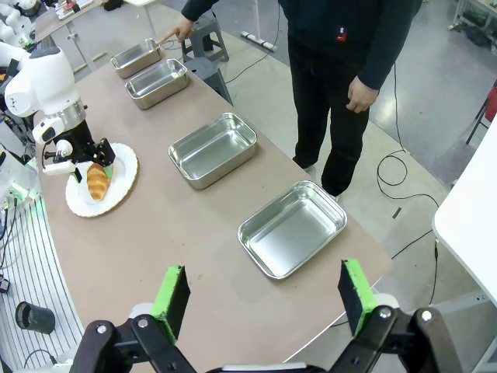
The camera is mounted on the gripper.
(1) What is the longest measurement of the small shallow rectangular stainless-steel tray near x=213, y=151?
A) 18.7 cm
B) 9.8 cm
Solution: A
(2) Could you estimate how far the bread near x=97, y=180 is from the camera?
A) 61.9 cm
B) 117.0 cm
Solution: A
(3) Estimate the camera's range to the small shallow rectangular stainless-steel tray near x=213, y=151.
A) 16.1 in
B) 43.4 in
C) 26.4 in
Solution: C
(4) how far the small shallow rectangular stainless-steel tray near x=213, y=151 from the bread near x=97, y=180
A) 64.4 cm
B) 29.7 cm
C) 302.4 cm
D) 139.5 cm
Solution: B
